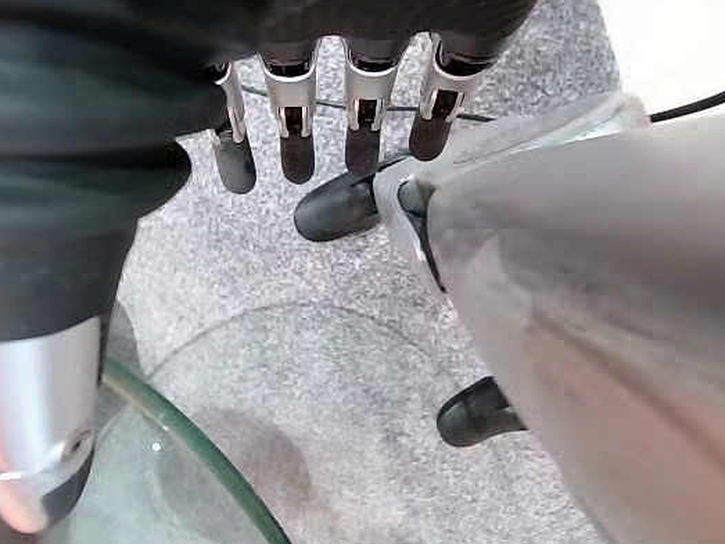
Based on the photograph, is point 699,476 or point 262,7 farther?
point 699,476

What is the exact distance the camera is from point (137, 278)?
563 millimetres

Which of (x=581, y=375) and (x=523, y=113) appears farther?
(x=523, y=113)

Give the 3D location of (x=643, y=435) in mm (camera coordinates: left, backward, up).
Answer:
(-63, -105, -37)

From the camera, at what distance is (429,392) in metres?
0.61

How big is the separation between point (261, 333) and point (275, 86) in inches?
19.42

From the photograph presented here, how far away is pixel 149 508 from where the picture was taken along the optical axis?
0.62 metres

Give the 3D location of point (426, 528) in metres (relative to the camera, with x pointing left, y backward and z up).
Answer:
(-0.091, -0.659, -0.377)

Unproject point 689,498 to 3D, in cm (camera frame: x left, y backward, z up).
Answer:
(-6.4, -9.2, -4.5)

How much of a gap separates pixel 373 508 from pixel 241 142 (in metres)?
0.65

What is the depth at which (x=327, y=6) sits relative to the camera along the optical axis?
0.211 feet

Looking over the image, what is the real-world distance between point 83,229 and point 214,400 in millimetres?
619

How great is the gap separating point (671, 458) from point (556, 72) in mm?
554

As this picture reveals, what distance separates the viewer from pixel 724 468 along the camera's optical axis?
89 mm

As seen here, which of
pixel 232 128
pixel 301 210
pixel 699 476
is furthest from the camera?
pixel 301 210

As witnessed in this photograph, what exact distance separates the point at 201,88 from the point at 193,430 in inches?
8.47

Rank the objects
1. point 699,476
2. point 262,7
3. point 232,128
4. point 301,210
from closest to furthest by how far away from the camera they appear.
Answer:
point 262,7 → point 699,476 → point 232,128 → point 301,210

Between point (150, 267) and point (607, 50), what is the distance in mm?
624

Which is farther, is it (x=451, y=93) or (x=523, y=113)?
(x=523, y=113)

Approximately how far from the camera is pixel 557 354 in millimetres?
138

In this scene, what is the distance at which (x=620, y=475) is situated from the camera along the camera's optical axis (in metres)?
0.11

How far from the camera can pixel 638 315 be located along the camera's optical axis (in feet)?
0.41

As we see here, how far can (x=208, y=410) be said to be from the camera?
0.61 m
